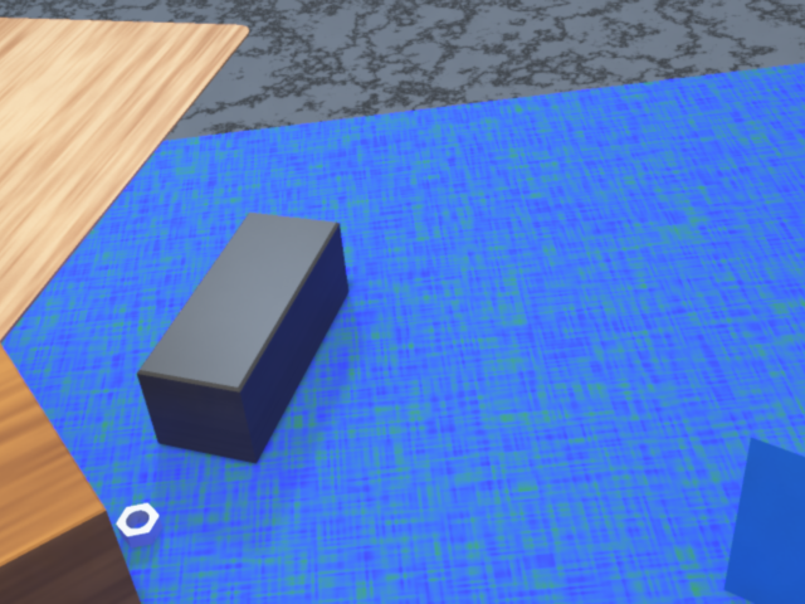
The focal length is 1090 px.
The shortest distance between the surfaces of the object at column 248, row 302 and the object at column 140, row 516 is 0.024 m.
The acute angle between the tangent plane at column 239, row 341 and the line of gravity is 90 degrees.
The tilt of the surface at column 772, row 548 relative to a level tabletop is 90 degrees.
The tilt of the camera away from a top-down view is 51 degrees.
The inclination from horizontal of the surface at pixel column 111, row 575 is 90 degrees.
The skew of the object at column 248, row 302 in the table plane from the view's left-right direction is 73 degrees.
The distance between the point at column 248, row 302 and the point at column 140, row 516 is 0.066 m.
